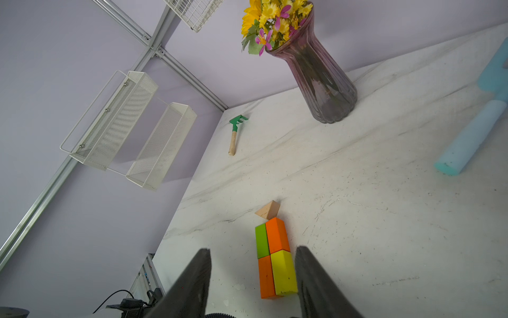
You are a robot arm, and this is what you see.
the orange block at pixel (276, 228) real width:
39 millimetres
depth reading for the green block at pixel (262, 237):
372 millimetres
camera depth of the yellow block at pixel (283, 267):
313 millimetres
